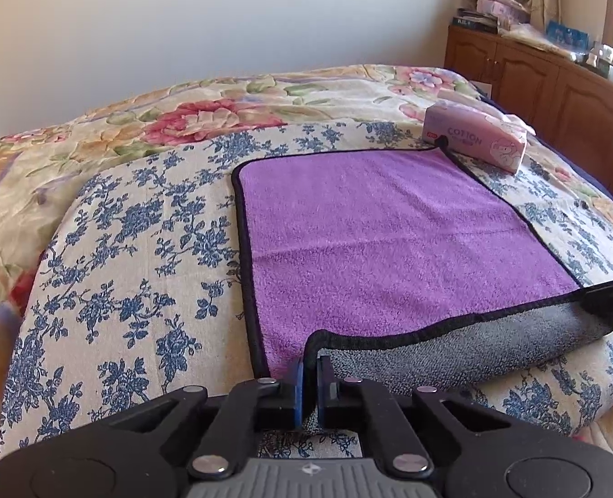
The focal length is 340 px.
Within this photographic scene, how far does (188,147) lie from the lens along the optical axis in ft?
1.48

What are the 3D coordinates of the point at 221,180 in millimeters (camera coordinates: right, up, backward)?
(-96, 79, -373)

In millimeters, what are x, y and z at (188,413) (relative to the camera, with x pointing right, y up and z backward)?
(-30, -41, -75)

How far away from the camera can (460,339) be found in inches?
7.19

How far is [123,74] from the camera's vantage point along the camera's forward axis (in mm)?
1262

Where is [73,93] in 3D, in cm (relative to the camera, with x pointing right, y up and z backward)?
(-110.5, 78.0, -121.1)

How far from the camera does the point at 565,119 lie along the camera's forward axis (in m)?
0.99

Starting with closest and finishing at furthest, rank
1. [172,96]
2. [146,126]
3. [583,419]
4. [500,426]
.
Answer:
[500,426] < [583,419] < [146,126] < [172,96]

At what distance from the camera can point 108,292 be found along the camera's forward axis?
0.24 m

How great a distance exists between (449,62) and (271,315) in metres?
1.95

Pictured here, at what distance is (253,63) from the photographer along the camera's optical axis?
1434mm

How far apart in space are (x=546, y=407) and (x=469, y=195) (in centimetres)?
24.9

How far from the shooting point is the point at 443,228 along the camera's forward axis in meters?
0.29

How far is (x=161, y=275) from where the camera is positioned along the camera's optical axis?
0.25 m

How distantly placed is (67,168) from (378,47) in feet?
5.19

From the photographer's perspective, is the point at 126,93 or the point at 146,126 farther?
the point at 126,93

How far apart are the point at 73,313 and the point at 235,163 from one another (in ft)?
0.86

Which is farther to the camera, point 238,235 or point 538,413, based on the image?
point 238,235

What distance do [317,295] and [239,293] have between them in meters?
0.06

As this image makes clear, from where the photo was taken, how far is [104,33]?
3.593 ft

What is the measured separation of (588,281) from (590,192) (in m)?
0.38

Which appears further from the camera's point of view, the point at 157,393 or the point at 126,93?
the point at 126,93

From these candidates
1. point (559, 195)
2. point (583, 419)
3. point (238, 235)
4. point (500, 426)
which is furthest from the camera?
point (559, 195)
